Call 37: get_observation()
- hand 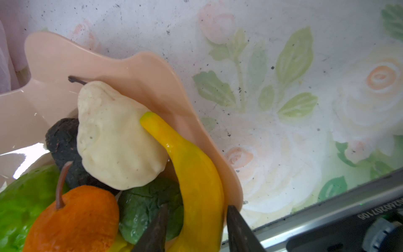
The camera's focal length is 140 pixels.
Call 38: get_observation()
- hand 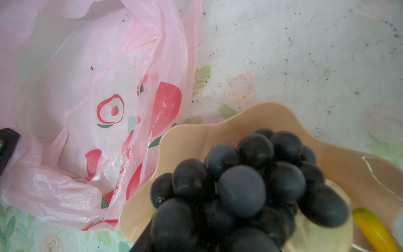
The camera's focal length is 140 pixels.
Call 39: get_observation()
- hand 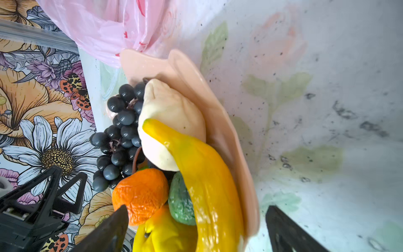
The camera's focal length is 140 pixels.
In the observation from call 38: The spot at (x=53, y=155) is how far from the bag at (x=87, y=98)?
11.6 centimeters

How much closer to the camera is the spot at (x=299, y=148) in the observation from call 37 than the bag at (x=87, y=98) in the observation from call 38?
10.1 centimeters

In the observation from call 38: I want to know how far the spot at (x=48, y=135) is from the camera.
26.5 centimeters

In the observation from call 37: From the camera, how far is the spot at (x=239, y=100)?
15.3 centimeters

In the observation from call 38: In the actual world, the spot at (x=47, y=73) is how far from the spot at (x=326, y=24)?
46.4 centimeters

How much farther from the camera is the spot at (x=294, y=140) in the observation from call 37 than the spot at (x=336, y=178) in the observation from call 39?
4.7 centimeters

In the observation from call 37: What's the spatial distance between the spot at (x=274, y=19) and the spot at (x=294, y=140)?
11.6 centimeters

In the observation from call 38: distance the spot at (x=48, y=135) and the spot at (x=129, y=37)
22.7 centimeters

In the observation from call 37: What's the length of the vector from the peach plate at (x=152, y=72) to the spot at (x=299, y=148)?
15.9 centimeters

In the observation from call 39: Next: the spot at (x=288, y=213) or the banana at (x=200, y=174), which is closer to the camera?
The banana at (x=200, y=174)

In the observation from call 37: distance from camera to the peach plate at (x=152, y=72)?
10.0 centimeters

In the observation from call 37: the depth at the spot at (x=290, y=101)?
14.6 centimeters

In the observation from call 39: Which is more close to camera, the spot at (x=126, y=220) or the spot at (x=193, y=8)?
The spot at (x=126, y=220)

